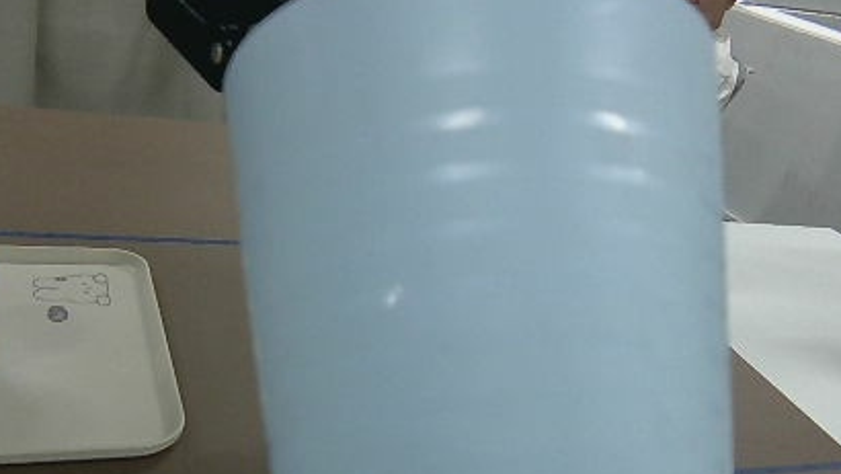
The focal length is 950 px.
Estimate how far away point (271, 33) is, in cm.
13.7
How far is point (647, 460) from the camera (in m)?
0.122
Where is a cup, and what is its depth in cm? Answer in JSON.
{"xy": [487, 314], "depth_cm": 11.9}
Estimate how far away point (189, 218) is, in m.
1.017
